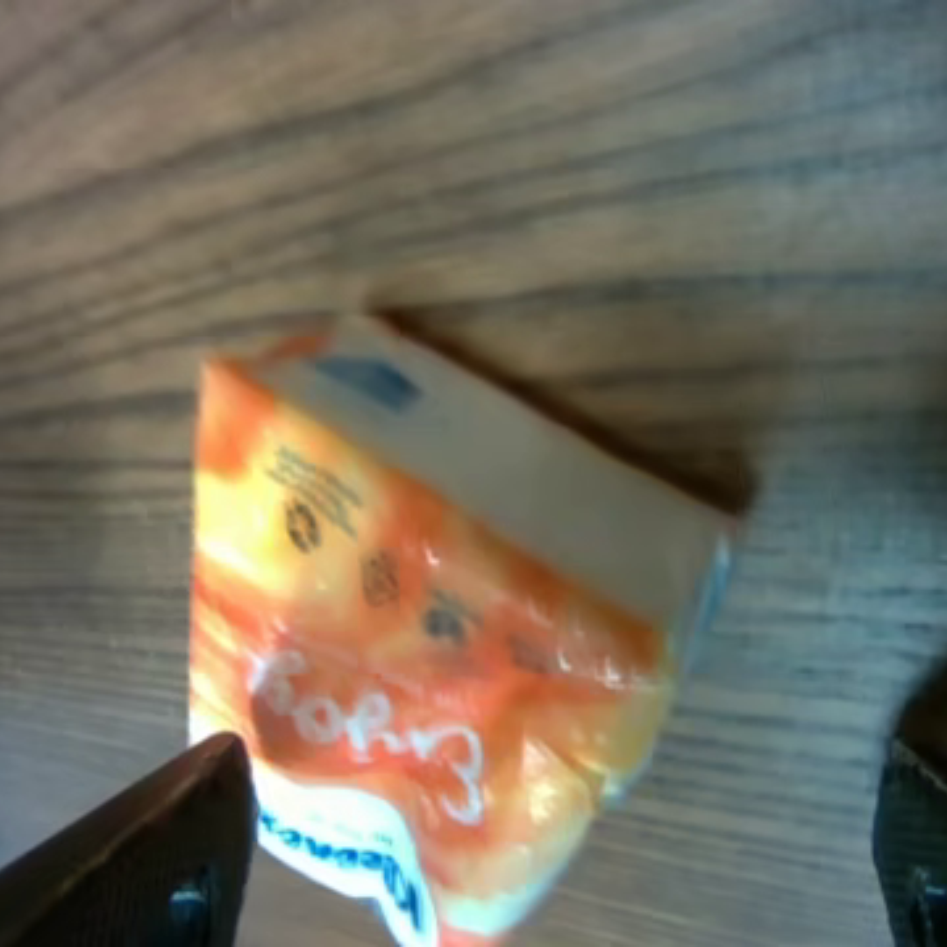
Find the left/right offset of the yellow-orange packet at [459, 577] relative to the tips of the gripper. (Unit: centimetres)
left 1.0 centimeters
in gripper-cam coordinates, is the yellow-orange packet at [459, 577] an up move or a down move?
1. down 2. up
2.
